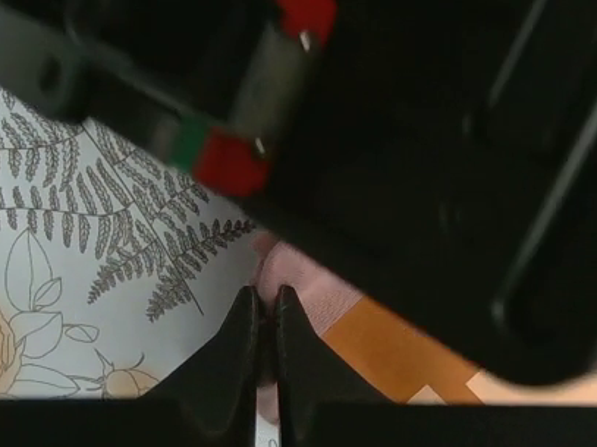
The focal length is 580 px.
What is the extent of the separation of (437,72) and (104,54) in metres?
0.03

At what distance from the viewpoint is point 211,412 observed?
0.07 m

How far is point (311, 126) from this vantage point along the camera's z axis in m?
0.06

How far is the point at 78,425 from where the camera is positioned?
33 mm

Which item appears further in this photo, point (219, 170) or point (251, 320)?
point (251, 320)

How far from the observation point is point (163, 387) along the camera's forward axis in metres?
0.09

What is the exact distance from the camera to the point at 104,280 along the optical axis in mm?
174

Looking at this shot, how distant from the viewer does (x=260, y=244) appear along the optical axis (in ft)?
0.58

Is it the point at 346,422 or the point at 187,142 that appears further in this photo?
the point at 187,142

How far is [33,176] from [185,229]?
0.154ft

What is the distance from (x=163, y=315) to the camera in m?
0.18

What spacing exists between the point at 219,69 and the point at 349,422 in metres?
0.03

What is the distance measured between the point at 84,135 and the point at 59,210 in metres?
0.02

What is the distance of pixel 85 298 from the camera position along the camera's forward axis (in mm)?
174

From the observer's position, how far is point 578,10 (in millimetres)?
41

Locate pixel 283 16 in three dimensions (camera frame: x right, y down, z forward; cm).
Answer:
(-0.1, -1.8, 5.1)

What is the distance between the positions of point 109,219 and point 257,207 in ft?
0.40

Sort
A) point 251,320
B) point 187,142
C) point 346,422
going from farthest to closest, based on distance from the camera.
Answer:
point 251,320 → point 187,142 → point 346,422

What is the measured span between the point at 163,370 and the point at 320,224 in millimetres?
141

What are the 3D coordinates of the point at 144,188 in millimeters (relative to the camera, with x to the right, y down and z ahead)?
(-46, -10, 171)

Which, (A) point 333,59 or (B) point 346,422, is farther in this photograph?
(A) point 333,59

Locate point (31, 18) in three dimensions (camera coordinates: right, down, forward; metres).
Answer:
(-0.028, -0.022, 0.059)

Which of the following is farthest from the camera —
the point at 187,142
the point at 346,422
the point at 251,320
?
the point at 251,320
